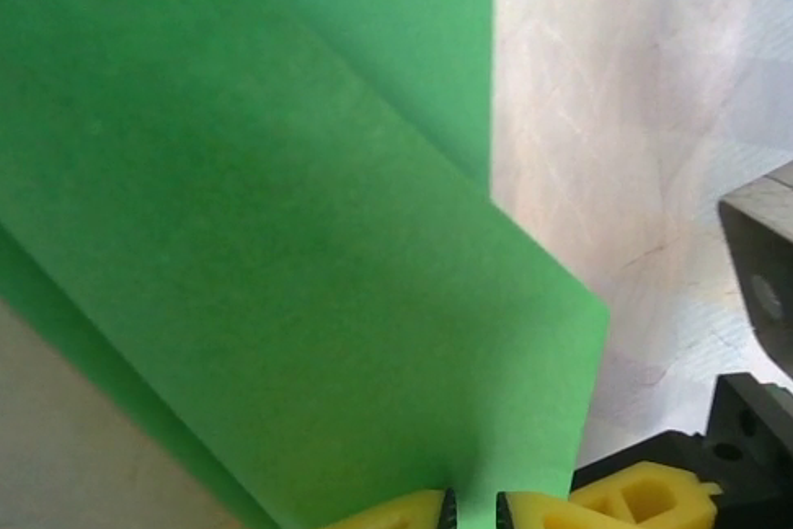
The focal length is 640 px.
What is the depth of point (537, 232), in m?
0.122
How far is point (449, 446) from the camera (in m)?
0.095
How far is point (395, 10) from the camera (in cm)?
7.8
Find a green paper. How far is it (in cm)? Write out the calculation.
Pixel: (325, 299)
Edges: (125, 361), (379, 98)
Apparent span = sqrt((379 - 125)^2 + (361 - 98)^2) = 366 px
Actual span ≈ 3.9 cm
Distance = focal length * actual span / apparent span = 640 * 3.9 / 366 = 6.8 cm
